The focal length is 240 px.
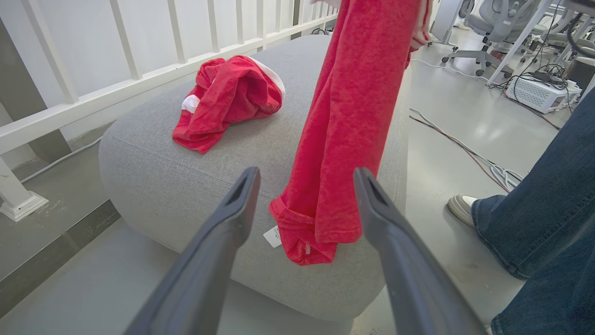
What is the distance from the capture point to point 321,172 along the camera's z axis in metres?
0.243

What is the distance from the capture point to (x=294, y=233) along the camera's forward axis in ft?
0.955

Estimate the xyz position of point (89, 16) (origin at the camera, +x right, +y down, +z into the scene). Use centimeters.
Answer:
(-67.6, -48.9, 71.2)

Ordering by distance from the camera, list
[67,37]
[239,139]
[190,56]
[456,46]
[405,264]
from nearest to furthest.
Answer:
[405,264] < [239,139] < [67,37] < [190,56] < [456,46]

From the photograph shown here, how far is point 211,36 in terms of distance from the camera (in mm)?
966

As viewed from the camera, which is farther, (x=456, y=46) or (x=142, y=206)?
(x=456, y=46)

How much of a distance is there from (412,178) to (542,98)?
1484mm

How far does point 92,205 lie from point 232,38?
96.2 centimetres

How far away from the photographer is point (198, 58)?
0.899m

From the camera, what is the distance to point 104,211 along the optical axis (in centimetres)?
57.8

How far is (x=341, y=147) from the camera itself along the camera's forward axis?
0.741ft

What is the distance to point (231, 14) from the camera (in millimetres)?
1101

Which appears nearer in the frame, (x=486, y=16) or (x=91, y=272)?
(x=91, y=272)

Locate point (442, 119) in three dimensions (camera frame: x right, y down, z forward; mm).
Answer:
(856, -286, 1369)

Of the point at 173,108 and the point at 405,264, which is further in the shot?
the point at 173,108

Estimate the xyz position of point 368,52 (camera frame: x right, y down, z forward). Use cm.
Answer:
(6.0, -9.7, 19.4)

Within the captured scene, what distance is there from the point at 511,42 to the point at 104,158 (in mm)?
2914

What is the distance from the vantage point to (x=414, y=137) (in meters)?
1.149

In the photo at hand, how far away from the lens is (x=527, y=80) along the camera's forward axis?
159.5cm

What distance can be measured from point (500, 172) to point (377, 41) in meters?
1.137

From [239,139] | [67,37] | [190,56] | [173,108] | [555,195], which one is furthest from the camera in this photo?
[190,56]

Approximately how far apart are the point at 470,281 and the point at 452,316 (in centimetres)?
72.9

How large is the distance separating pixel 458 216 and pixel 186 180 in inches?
31.87
